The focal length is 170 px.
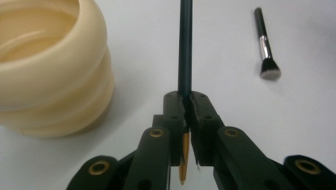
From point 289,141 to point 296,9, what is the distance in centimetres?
29.0

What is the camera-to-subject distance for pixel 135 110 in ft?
0.61

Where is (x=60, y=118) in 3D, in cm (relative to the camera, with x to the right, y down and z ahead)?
(-7.7, 1.7, 12.3)

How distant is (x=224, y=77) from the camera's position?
22.9 centimetres

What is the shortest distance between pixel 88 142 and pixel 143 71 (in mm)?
99

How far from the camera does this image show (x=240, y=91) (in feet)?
0.74

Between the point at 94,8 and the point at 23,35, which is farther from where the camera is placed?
the point at 23,35

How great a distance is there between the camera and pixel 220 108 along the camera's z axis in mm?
206

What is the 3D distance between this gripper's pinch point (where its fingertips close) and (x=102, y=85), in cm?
6.8

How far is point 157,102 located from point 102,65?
0.08m

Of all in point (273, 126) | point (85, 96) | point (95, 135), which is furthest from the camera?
point (273, 126)

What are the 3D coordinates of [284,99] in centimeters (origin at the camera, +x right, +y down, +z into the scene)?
(15.8, 0.6, 23.2)

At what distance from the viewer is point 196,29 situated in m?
0.26

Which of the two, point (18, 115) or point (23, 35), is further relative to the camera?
point (23, 35)

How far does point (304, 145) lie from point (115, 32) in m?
0.28

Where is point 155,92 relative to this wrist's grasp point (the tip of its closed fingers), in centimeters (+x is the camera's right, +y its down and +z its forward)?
(-2.4, -1.1, 8.6)

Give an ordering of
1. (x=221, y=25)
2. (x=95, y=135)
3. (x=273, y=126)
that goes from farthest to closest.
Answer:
(x=221, y=25), (x=273, y=126), (x=95, y=135)

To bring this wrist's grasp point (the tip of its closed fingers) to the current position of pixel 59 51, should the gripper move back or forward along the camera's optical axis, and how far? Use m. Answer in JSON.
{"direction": "back", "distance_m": 0.023}

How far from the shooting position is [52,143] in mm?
155

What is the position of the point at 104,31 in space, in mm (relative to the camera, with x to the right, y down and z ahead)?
(-43, -43, 116)

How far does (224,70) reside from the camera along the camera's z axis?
0.23 metres

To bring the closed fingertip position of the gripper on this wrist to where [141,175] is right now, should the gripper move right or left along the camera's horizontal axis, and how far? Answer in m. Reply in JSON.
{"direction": "left", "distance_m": 0.017}

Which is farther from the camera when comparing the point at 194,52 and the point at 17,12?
the point at 194,52

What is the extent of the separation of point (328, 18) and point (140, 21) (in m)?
0.38

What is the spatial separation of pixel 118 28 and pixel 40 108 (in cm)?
16.1

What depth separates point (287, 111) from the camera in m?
0.23

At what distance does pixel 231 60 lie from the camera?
0.807 feet
